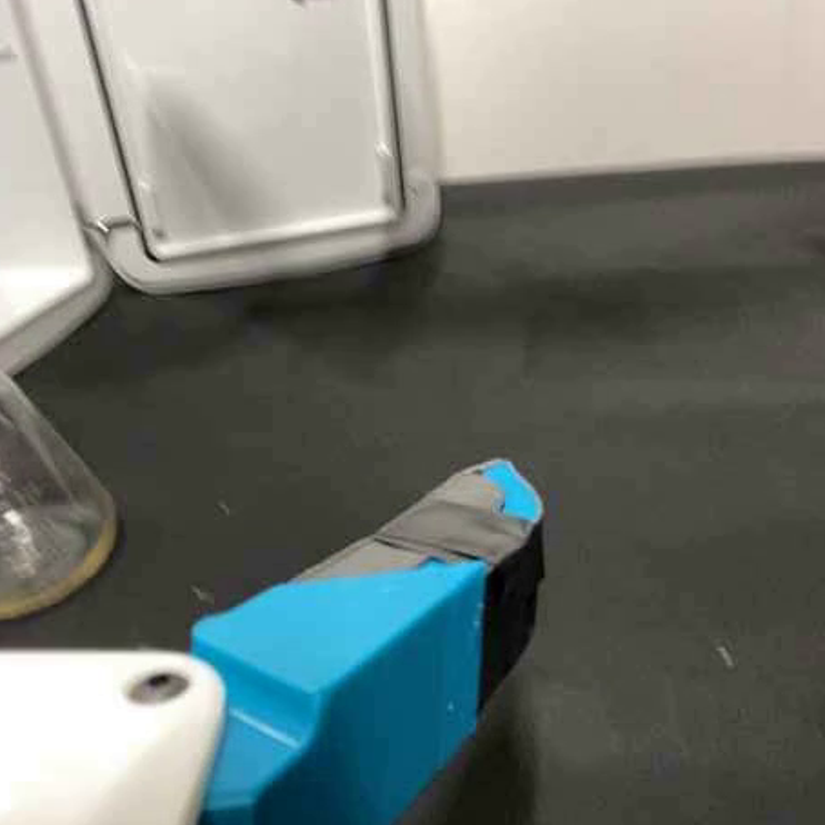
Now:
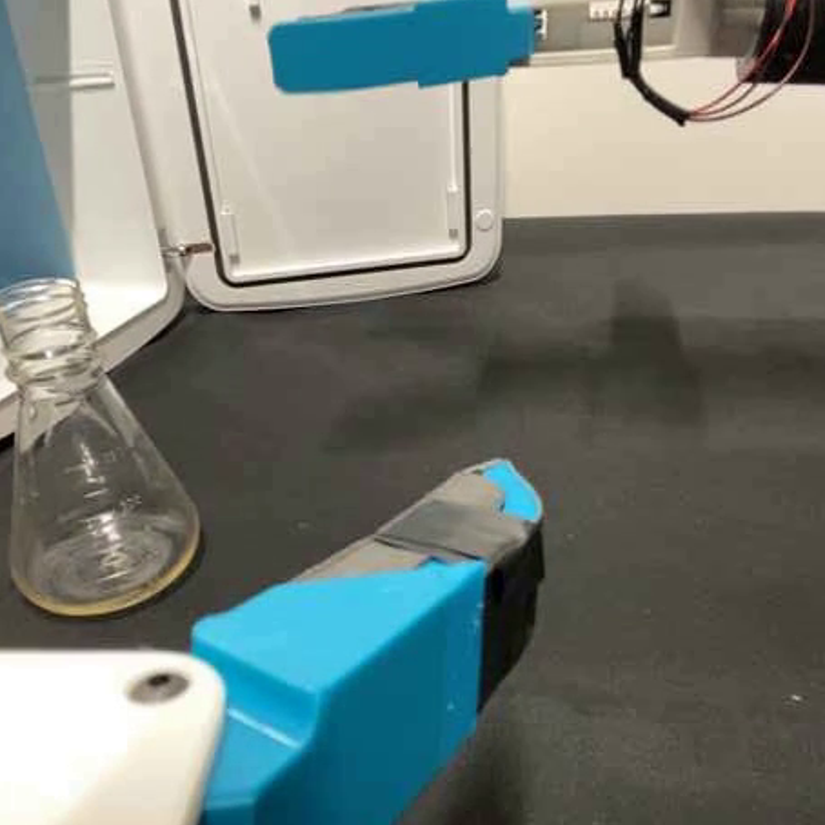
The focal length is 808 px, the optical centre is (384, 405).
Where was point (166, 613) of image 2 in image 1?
[81, 613]
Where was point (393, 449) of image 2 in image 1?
[327, 423]
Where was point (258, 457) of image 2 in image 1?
[185, 439]
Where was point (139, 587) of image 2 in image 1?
[51, 586]
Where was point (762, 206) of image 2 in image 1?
[701, 158]
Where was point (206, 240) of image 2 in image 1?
[127, 215]
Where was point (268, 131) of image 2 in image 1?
[184, 98]
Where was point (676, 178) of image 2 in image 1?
[614, 133]
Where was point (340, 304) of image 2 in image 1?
[275, 277]
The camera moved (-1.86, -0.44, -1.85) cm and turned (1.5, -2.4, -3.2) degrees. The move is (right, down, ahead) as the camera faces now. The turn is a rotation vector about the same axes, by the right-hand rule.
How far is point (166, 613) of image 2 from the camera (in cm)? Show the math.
In image 1: (81, 613)
Lens distortion: small
Without the rotation = (81, 613) rotated by (-1.5, 2.4, 3.2) degrees = (106, 616)
Shift in x = 106 - 166 = -60 px
Pixels from centre = 106 - 384 = -278 px
Depth = (focal length * move right - pixels from centre * move ahead) / shift = (808 * (-1.86) - (-278) * (-1.85)) / (-60) = (-1502.88 - 514.3) / (-60) = -2017.18 / (-60) = 33.6 cm
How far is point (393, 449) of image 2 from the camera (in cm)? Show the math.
In image 1: (327, 423)
Lens distortion: small
Without the rotation = (327, 423) rotated by (-1.5, 2.4, 3.2) degrees = (359, 442)
Shift in x = 359 - 393 = -34 px
Pixels from centre = 359 - 384 = -25 px
Depth = (focal length * move right - pixels from centre * move ahead) / shift = (808 * (-1.86) - (-25) * (-1.85)) / (-34) = (-1502.88 - 46.25) / (-34) = -1549.13 / (-34) = 45.6 cm
